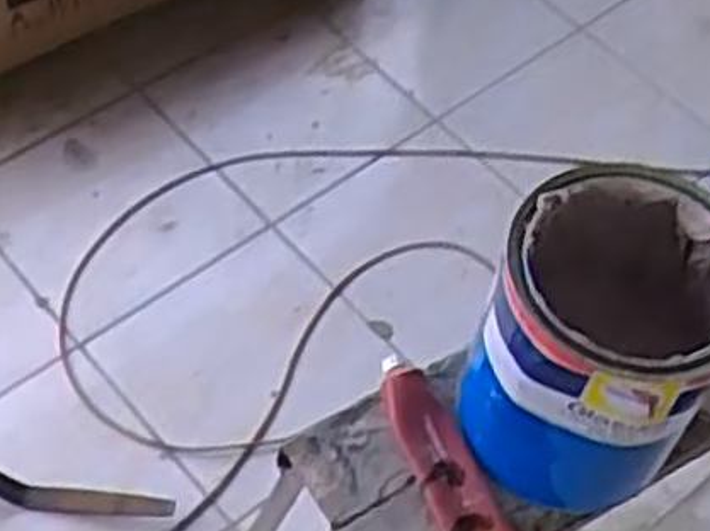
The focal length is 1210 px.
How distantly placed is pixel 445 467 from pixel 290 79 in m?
1.067

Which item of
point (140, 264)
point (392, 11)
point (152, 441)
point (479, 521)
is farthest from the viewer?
point (392, 11)

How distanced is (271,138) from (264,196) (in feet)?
0.376

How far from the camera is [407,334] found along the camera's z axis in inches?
61.07

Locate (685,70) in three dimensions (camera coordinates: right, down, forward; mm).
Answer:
(517, -305, 1928)

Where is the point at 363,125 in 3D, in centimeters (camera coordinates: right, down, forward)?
(1.2, -20.7, 178.4)

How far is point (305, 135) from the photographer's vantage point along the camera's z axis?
5.772 feet

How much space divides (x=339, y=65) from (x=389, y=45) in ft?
0.441

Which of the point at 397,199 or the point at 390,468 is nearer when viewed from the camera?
the point at 390,468

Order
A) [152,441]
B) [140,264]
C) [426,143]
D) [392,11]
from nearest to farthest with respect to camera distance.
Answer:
1. [152,441]
2. [140,264]
3. [426,143]
4. [392,11]

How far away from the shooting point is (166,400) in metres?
1.480

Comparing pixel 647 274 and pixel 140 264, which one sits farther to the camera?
pixel 140 264

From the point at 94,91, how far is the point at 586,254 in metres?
1.072

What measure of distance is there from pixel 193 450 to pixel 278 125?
55.5cm

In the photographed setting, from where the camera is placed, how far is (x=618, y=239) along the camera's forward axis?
2.960 feet

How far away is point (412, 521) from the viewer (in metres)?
0.893

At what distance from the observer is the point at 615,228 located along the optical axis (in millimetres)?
899

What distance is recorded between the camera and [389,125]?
5.877 feet

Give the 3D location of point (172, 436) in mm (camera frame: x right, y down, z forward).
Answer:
(-222, 208, 1453)

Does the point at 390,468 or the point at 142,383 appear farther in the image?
the point at 142,383

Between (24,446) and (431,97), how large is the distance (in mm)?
821

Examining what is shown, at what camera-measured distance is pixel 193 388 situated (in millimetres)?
1490

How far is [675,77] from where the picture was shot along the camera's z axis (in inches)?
75.89
